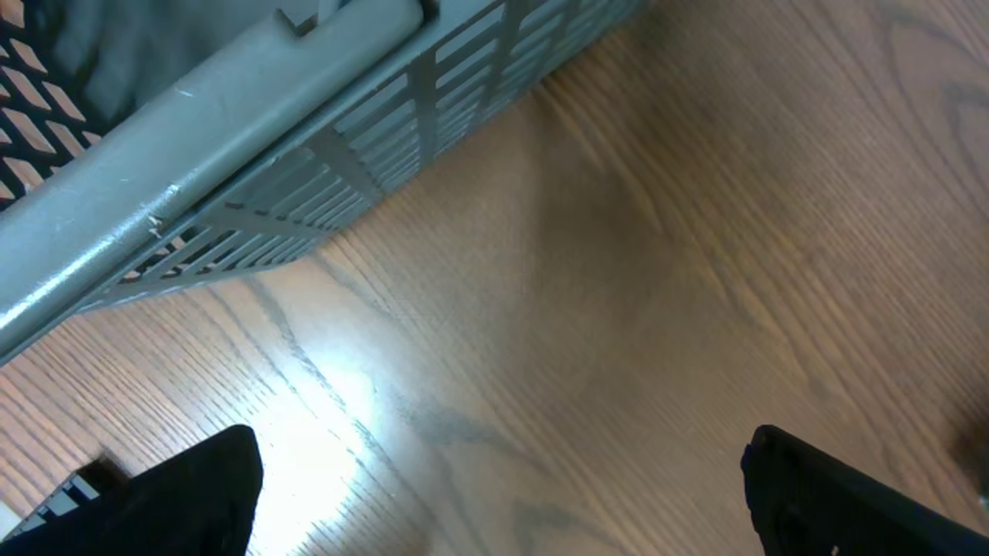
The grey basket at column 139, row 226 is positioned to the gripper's left.
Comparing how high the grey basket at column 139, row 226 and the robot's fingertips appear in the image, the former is higher.
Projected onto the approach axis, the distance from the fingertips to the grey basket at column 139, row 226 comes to 30 millimetres.
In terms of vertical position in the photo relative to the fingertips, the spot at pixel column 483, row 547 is further down.
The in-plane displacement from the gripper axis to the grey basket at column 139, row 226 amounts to 76 millimetres left and 35 millimetres up.
